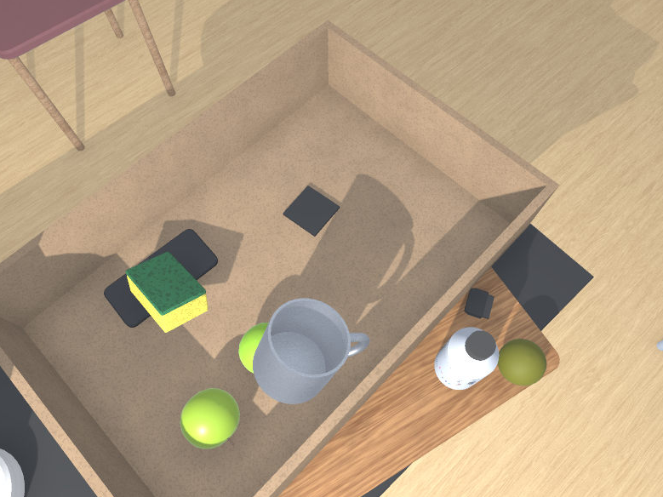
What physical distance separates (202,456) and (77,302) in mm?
272

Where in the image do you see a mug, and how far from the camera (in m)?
(304, 350), 0.607 m

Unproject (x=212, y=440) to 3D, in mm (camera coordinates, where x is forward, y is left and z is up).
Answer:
(568, 133, -213)

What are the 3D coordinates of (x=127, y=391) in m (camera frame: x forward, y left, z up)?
(0.643, 0.257, -0.180)

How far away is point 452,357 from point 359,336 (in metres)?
0.109

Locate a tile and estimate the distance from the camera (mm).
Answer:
[311, 210], 743 mm

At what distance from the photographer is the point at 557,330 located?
1535mm

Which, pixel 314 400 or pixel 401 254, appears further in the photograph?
pixel 401 254

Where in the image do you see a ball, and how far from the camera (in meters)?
(522,362), 0.604 meters

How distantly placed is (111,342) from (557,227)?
4.756 ft

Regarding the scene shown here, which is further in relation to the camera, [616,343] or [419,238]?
[616,343]

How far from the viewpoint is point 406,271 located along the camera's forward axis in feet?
2.328

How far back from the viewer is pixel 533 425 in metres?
1.423

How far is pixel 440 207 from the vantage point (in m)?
0.751

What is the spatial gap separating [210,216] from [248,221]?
0.056m

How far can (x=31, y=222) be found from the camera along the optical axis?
1.688 meters

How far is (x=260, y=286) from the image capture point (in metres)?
0.701

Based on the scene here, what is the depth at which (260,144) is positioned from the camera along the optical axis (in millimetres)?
798

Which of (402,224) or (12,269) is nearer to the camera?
(12,269)

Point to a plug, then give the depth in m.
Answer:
[478,303], 0.681 m

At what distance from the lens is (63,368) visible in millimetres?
655
